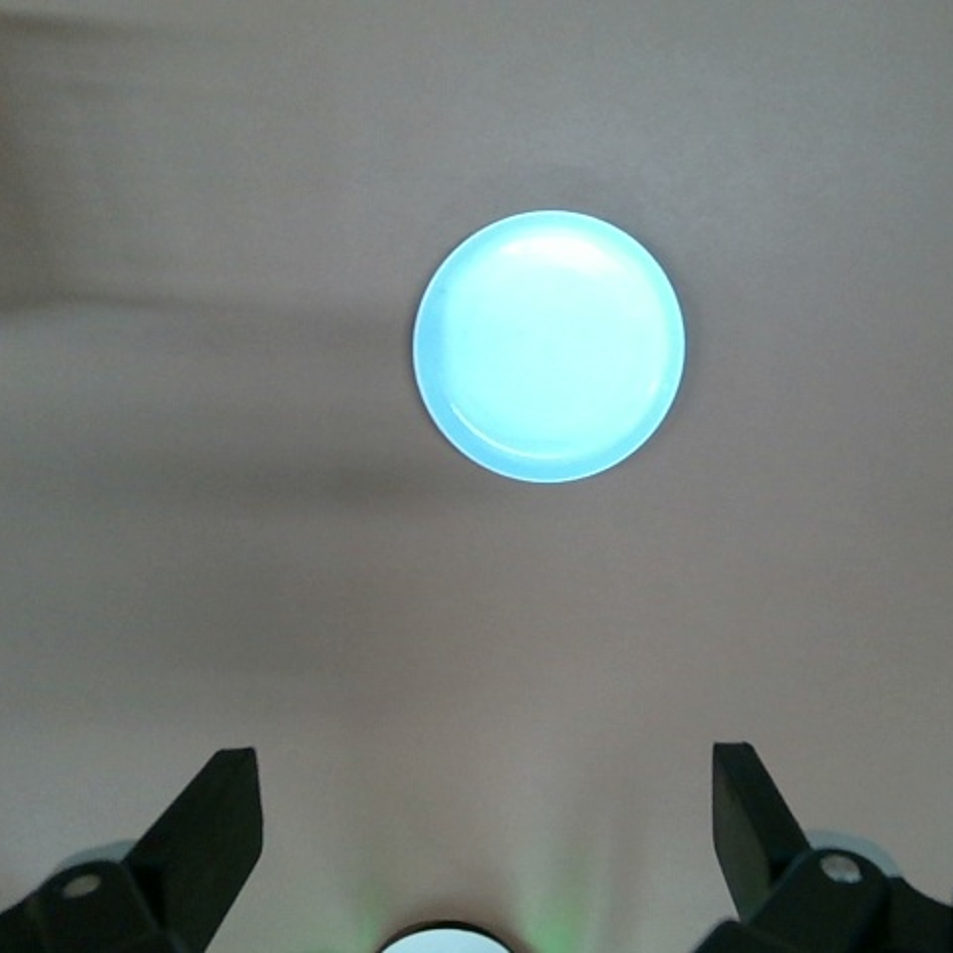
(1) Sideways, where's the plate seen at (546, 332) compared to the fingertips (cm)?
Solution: 2.1 to the right
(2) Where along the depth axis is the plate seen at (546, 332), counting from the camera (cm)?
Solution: 52.9
